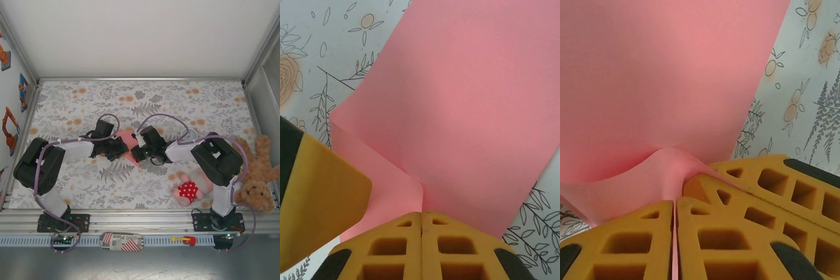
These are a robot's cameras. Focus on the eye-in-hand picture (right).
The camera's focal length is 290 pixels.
**How far must the fingertips go to be at the paper at x=643, y=48? Give it in mm.**
Approximately 54mm

